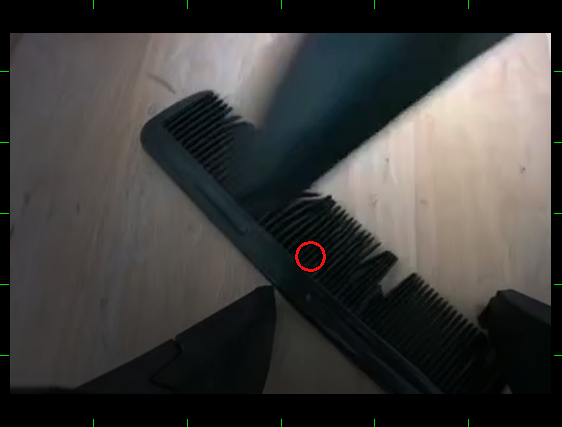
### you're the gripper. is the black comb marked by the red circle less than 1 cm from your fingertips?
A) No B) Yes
A)

